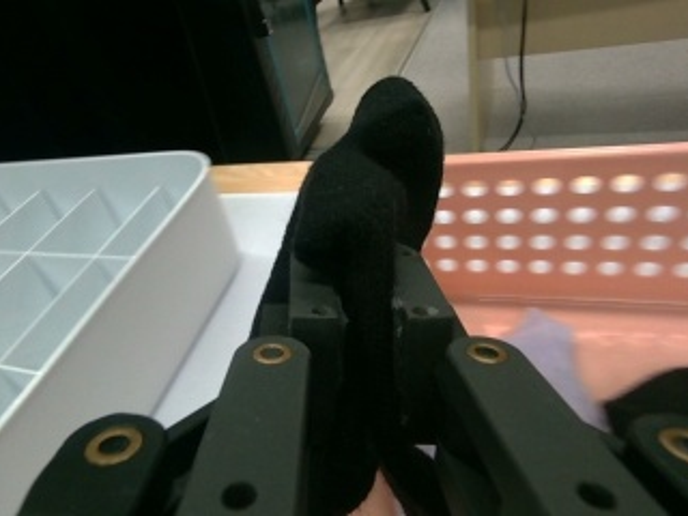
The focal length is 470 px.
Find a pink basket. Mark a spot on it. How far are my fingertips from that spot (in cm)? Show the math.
Where the fingertips would meet: pixel (351, 284), depth ≈ 11.2 cm
Pink basket: pixel (611, 235), depth ≈ 20.8 cm
Forward = object depth − fingertip depth = 20.8 − 11.2 = 9.6 cm
Right of the fingertips ≈ 12.4 cm
Down from the fingertips ≈ -1.6 cm
Straight-line distance = √(forward² + right² + down²) = √(9.6² + 12.4² + (-1.6)²) = 15.8 cm
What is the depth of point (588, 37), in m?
1.180
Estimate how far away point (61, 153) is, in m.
1.350
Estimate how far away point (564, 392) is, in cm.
18.7
